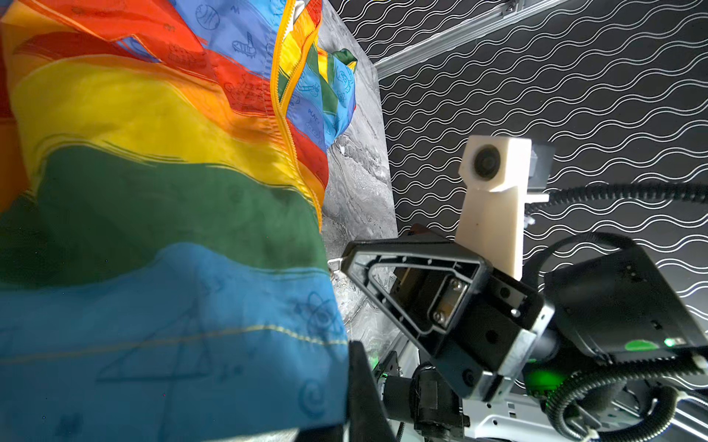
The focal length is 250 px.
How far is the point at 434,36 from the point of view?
0.704m

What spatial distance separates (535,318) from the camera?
0.130 metres

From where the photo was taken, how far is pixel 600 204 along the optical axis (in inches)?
20.99

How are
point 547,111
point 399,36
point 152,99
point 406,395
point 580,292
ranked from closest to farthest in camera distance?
point 152,99, point 580,292, point 406,395, point 547,111, point 399,36

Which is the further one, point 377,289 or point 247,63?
point 247,63

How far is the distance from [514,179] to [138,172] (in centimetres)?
19.3

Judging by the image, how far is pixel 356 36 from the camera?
0.661 meters

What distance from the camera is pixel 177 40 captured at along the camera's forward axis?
16.7 centimetres

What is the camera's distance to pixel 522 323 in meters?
0.134

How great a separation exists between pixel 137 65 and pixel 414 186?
2.248ft

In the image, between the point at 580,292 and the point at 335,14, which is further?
the point at 335,14

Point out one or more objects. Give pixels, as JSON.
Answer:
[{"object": "blue hem", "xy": [172, 344]}]

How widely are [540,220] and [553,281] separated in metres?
0.505

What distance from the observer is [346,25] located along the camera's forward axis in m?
0.627

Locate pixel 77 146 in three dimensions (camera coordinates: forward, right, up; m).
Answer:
(0.098, -0.109, 0.023)

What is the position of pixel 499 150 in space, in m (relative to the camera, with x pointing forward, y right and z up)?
(0.150, 0.092, 0.033)

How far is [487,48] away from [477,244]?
28.34 inches

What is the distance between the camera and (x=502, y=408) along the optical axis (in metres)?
0.351
